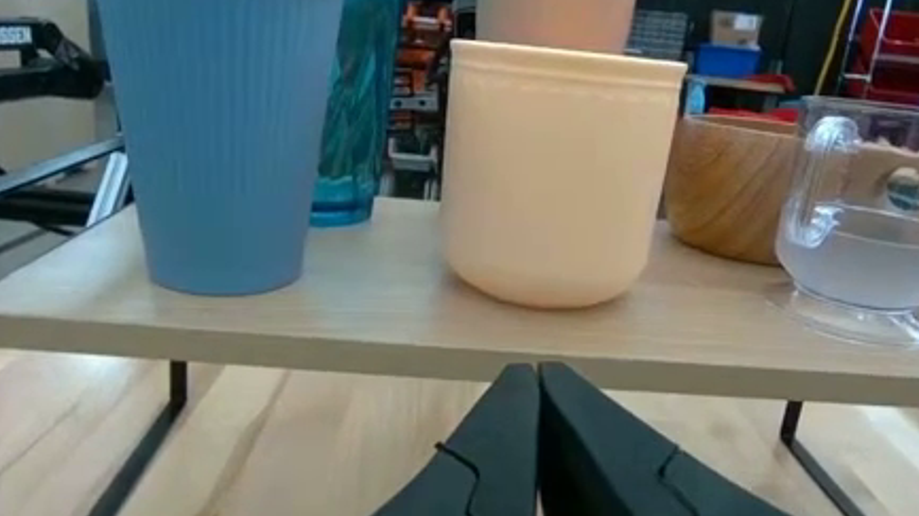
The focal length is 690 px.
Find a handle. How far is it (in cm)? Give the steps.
Pixel: (833, 139)
Edges: (801, 245), (840, 117)
Span in the image = √((840 - 801)² + (245 - 117)²) = 134 px
Real span ≈ 4.7 cm
Depth = focal length × real span / span in the image = 690 × 4.7 / 134 = 24.2 cm
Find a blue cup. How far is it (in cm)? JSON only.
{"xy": [219, 26], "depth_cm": 19.8}
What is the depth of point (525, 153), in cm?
22.6
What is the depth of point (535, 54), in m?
0.213
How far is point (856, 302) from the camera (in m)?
0.256
